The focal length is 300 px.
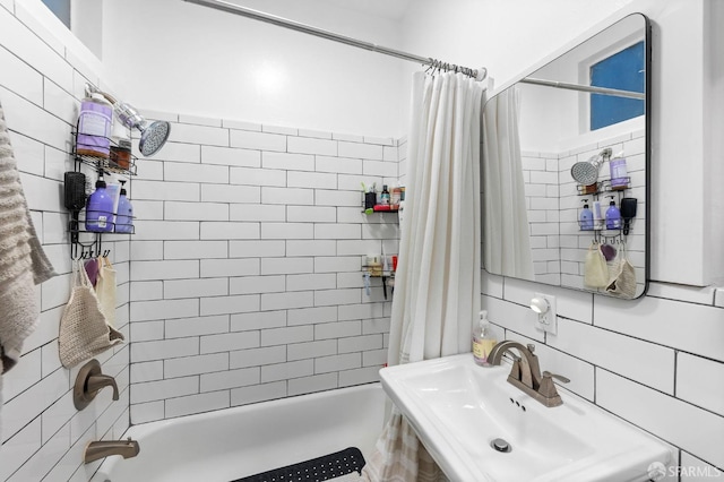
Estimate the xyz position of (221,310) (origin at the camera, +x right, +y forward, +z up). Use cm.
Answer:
(-80, 172, -40)

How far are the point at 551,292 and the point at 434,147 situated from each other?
2.19ft

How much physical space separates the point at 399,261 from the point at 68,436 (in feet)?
4.50

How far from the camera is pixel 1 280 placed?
0.56 m

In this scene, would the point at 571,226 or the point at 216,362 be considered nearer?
the point at 571,226

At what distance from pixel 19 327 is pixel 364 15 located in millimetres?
2335

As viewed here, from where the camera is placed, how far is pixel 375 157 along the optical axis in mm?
2020

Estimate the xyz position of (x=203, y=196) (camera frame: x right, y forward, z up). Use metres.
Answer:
(-0.88, 1.67, 0.25)

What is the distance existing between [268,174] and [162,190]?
55 centimetres

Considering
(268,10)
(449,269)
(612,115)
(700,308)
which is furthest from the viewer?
(268,10)

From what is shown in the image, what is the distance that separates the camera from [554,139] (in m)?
1.00

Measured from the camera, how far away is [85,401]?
3.78 ft

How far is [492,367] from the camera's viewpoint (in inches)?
44.1

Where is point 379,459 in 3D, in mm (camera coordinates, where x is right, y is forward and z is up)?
(71, 1226, -885)

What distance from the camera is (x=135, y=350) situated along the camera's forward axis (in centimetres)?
159

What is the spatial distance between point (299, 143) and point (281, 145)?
0.11 meters

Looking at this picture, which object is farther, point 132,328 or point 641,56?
point 132,328

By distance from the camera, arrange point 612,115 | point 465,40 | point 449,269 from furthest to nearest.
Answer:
point 465,40
point 449,269
point 612,115

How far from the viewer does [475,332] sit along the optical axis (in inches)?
46.8

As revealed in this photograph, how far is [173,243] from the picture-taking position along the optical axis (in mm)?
1632

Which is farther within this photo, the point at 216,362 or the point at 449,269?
the point at 216,362

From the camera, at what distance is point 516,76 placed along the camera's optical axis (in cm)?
115

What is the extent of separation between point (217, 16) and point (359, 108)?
37.3 inches
